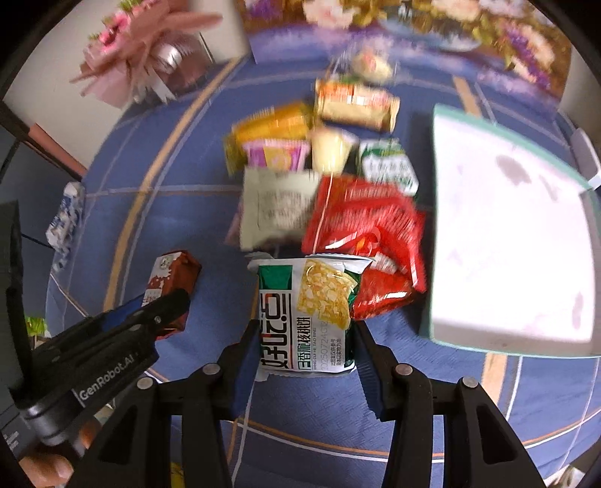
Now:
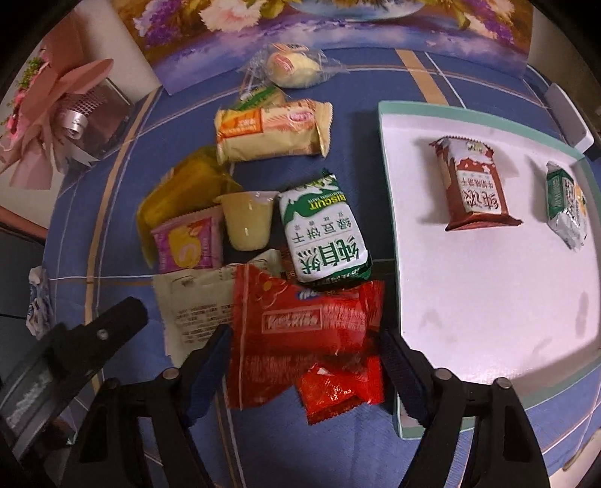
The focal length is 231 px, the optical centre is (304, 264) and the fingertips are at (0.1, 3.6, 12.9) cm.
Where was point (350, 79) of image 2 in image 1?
[413, 89]
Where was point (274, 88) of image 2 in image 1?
[358, 78]
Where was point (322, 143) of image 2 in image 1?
[391, 122]
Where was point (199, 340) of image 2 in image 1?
[279, 215]
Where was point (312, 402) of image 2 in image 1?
[360, 298]
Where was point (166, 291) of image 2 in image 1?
[255, 179]
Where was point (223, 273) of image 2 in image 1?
[311, 176]
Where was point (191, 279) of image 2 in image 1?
[284, 172]
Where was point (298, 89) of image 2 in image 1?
[373, 87]
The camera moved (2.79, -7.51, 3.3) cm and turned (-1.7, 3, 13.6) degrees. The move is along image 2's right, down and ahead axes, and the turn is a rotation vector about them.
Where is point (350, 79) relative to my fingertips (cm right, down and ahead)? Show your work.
Match in image 1: (413, 89)
Lens distortion: too large to triangulate
Depth by eye ≈ 18.8 cm
Right of the camera ≈ 5.0 cm
Down from the camera ≈ -20.2 cm
From the fingertips = (right, down, depth) - fingertips = (5.0, -20.2, 18.8) - (0.1, 3.6, 12.9) = (4.9, -23.8, 5.9) cm
If I closed now, would that point be between the fingertips? no
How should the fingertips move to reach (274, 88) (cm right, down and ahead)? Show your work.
Match in image 1: (358, 78)
Lens distortion: too large to triangulate
Depth by eye ≈ 17.6 cm
Right of the camera ≈ -2.9 cm
Down from the camera ≈ -17.1 cm
From the fingertips = (right, down, depth) - fingertips = (-2.9, -17.1, 17.6) - (0.1, 3.6, 12.9) = (-3.0, -20.7, 4.7) cm
If I closed now, would that point be between the fingertips? no
